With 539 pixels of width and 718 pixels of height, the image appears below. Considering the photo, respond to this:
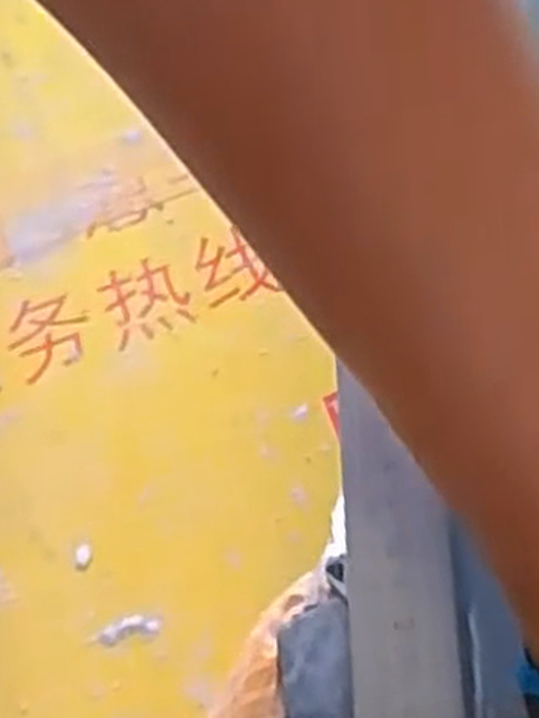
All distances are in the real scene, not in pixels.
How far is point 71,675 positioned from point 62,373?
0.138m

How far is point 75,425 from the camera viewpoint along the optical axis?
0.546 meters

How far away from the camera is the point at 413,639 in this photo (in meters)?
0.281

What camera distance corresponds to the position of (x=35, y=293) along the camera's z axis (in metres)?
0.561

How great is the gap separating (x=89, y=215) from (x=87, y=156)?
0.100 ft

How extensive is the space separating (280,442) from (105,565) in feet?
0.316

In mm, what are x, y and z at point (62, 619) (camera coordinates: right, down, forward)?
(-91, 116, 524)

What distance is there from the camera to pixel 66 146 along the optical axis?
57.3 cm

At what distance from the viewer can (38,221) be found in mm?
569

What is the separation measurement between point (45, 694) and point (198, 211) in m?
0.233

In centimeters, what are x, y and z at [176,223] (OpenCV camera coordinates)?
(-4.6, -6.8, 56.2)

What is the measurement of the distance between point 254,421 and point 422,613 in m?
0.263

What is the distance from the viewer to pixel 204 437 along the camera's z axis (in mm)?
540

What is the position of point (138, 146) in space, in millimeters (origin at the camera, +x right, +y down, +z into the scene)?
(-66, -108, 571)

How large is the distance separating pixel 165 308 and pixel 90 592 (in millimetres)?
136

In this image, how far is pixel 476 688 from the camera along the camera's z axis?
0.255 meters

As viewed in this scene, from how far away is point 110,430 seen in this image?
1.785 ft

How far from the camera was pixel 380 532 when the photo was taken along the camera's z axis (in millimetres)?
294
